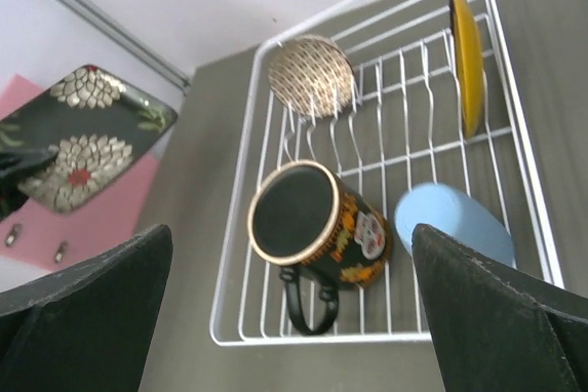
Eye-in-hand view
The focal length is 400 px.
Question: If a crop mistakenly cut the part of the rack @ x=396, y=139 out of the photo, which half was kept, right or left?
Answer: Left

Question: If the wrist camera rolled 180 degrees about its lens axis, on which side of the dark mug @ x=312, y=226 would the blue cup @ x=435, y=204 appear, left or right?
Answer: Left

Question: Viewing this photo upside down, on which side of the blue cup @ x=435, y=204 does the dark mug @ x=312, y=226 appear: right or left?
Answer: Right

